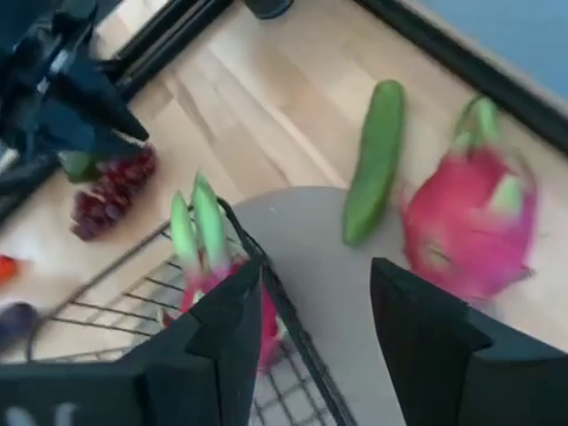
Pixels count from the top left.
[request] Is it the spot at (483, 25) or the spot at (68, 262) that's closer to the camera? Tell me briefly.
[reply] Should be the spot at (483, 25).
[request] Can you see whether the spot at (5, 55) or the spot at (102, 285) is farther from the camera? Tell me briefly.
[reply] The spot at (102, 285).
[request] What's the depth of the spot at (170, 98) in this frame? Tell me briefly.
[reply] Roughly 20.5 in.
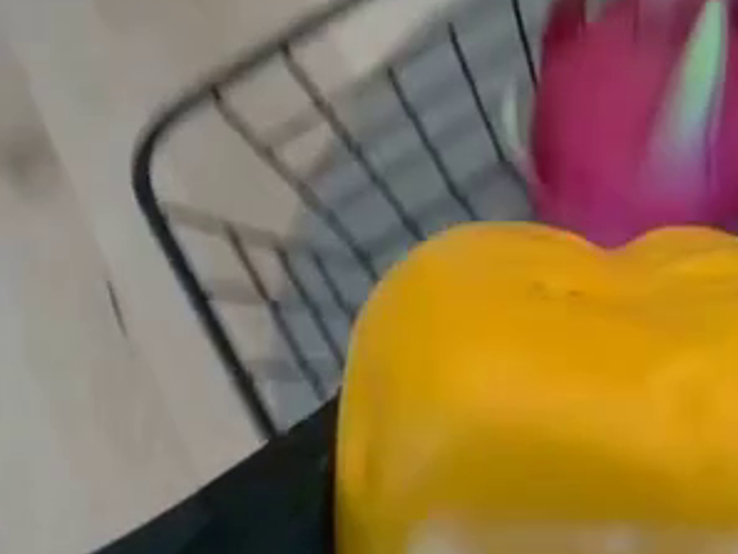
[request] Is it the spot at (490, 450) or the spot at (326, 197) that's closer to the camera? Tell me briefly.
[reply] Should be the spot at (490, 450).
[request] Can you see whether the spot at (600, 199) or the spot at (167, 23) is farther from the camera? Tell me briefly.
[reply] The spot at (167, 23).
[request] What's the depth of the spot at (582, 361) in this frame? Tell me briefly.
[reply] Roughly 2.9 in.
